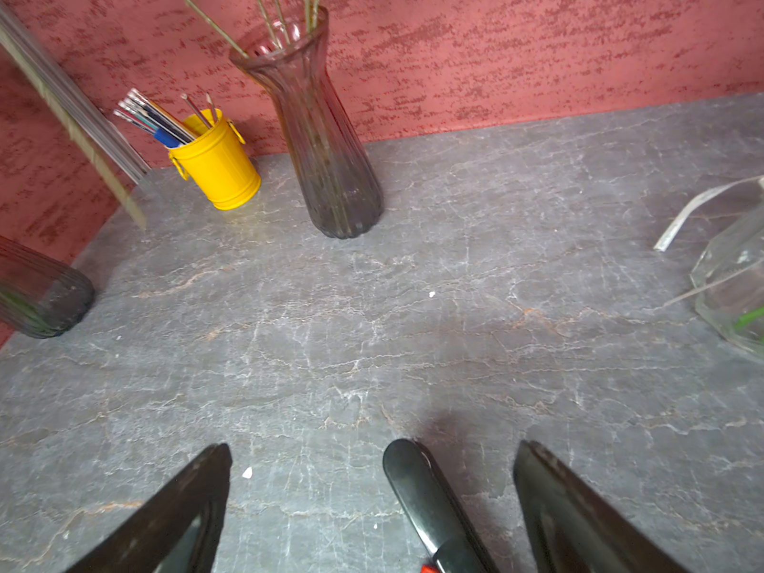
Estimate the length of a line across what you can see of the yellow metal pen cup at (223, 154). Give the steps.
Actual span ~ 9.9 cm
Edge pixels: (191, 178), (244, 140)
Apparent span = sqrt((244 - 191)**2 + (178 - 140)**2) = 65 px
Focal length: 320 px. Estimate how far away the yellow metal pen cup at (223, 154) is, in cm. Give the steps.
Depth = focal length * actual span / apparent span = 320 * 9.9 / 65 = 48.7 cm
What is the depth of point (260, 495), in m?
0.283
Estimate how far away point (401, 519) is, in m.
0.247
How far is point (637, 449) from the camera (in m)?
0.232
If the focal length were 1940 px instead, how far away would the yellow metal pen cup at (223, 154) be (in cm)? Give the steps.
Depth = focal length * actual span / apparent span = 1940 * 9.9 / 65 = 295.5 cm
